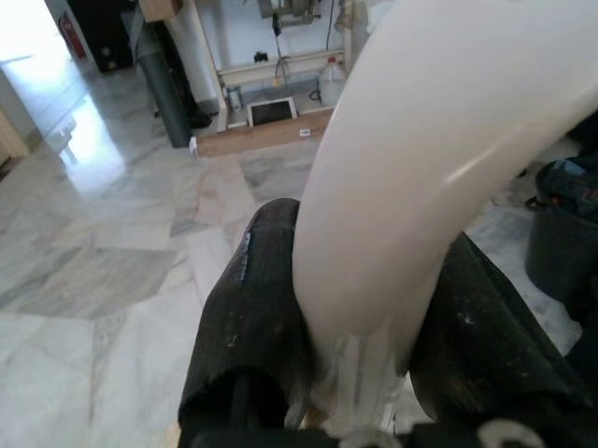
Input: Report the depth value at the spot at pixel (x=44, y=292). Measure in inches.
Output: 46.5 inches
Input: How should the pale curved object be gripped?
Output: Firmly but gently, since it looks smooth.
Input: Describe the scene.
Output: A smooth, pale curved object fills the middle of the view, with its lower end between two dark gripper fingers. Below is a shiny marble-like floor in white and grey. In the background are a light-coloured frame, a long brown box on the floor, a dark green roll or tube standing upright, and a dark bin-like container on the right.
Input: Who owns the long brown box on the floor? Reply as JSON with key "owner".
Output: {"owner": "can't tell from the photo"}
Input: What's the distance from my viewpoint to the point seen at (x=402, y=196) in inches?
Output: 2.6 inches
